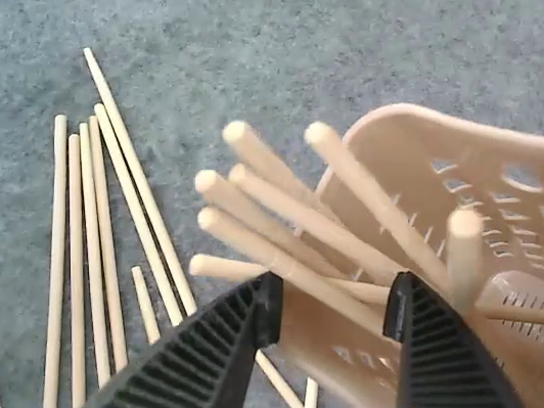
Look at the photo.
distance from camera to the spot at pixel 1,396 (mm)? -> About 217 mm
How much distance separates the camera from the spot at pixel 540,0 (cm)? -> About 29.3 cm
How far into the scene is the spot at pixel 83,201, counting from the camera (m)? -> About 0.242 m
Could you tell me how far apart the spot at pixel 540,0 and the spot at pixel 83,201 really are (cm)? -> About 30.6 cm
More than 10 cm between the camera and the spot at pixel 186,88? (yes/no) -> Yes
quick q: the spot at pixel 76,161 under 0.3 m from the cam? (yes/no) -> Yes
